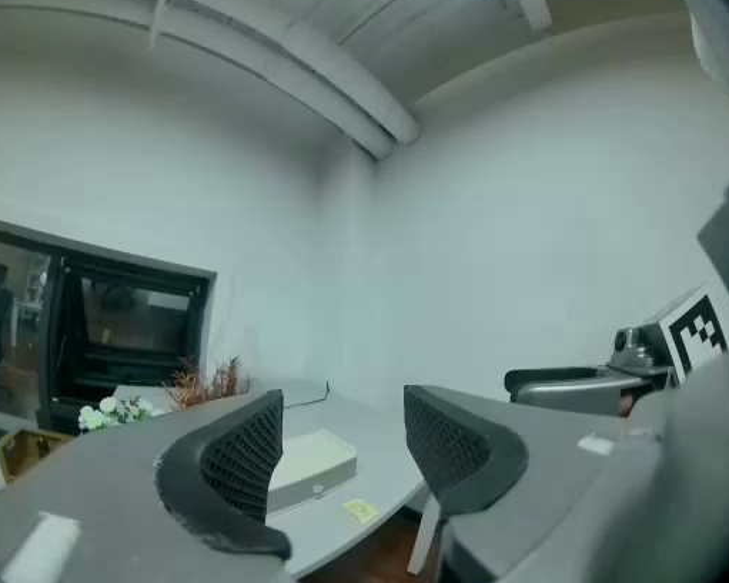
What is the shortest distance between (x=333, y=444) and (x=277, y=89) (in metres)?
1.831

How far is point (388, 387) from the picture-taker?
1.143m

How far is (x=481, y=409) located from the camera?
0.078 m

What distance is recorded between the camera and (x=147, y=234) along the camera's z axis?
700 mm

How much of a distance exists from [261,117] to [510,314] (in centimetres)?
190.2

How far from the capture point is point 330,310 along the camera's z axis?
1232 mm

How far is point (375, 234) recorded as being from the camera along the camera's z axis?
4.383 feet

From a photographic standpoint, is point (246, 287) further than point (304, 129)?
No

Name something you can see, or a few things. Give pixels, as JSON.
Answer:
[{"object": "packet", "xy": [363, 511]}]

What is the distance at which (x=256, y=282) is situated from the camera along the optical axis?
44.26 inches

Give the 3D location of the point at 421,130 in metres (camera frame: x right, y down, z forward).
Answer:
(0.398, -1.034, 1.179)

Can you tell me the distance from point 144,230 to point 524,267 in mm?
1711

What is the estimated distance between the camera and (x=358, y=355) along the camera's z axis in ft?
3.780

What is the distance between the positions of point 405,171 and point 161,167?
141.2 centimetres

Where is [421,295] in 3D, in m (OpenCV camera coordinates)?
(0.292, 0.023, 1.097)

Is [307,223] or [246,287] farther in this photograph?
[307,223]

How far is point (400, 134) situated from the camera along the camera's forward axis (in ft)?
3.858
